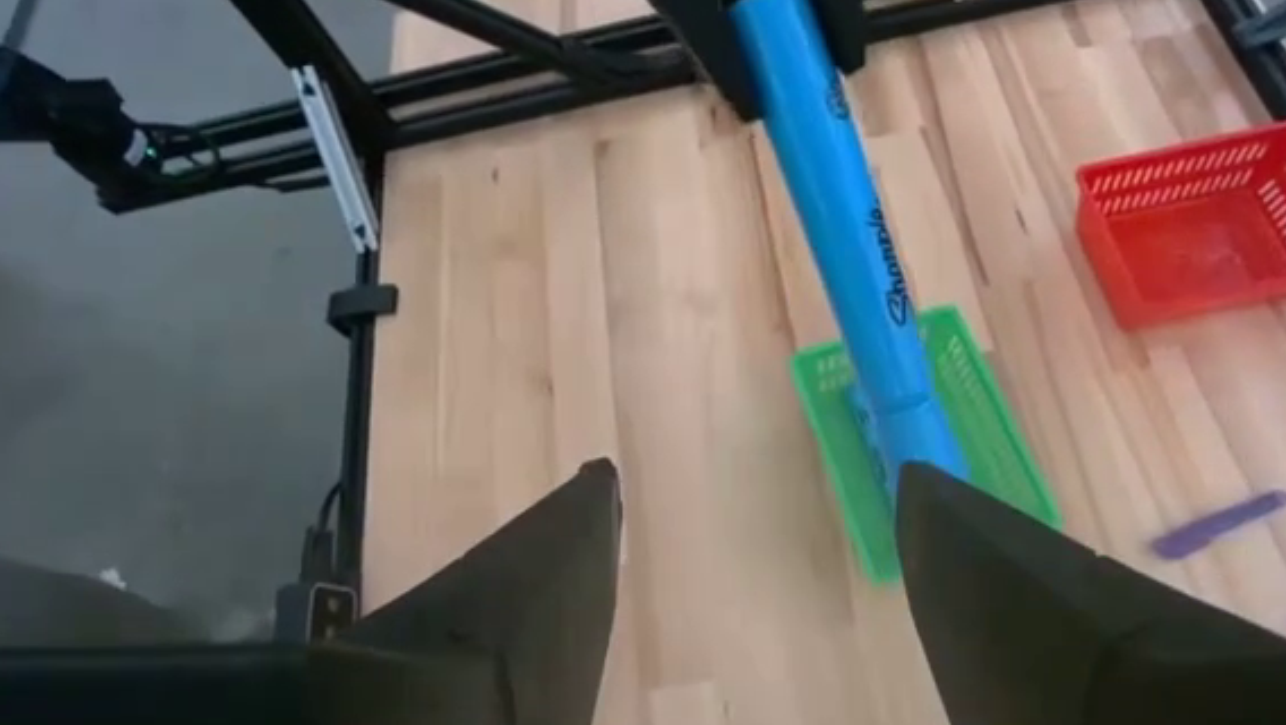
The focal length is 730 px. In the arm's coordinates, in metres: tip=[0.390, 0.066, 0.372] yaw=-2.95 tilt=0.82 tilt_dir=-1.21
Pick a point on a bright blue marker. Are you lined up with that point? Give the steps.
Bright blue marker: pixel (802, 94)
Going straight down, the gripper lands at: (820, 663)
Error right in the image ≈ 0.011 m, after correcting for the viewing angle (in raw pixels, the point is left of the landing spot)
Error up in the image ≈ 0.079 m
Image right, in the arm's axes = (cos(yaw), sin(yaw)) = (cos(-2.95), sin(-2.95)) = (-0.982, -0.190)
Image up, in the arm's axes = (-sin(yaw), cos(yaw)) = (0.190, -0.982)
Move = error right × image right + error up × image up = 0.011 × (-0.982, -0.190) + 0.079 × (0.190, -0.982) = (0.004, -0.080) m
New position = tip + move = (0.390, 0.066) + (0.004, -0.080) = (0.394, -0.014) m
Distance to move = √(0.004² + (-0.080)²) = 0.080 m
Lined up (within 0.02 m)? 0.080 ≥ 0.02, so no
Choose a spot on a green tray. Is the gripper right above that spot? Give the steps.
Green tray: pixel (979, 413)
Going straight down, the gripper lands at: (820, 663)
Error right in the image ≈ 0.110 m
Error up in the image ≈ 0.143 m
Image right, in the arm's axes = (cos(yaw), sin(yaw)) = (cos(-2.95), sin(-2.95)) = (-0.982, -0.190)
Image up, in the arm's axes = (-sin(yaw), cos(yaw)) = (0.190, -0.982)
Move = error right × image right + error up × image up = 0.110 × (-0.982, -0.190) + 0.143 × (0.190, -0.982) = (-0.081, -0.161) m
New position = tip + move = (0.390, 0.066) + (-0.081, -0.161) = (0.309, -0.095) m
Distance to move = √((-0.081)² + (-0.161)²) = 0.180 m
Lined up (within 0.02 m)? 0.180 ≥ 0.02, so no
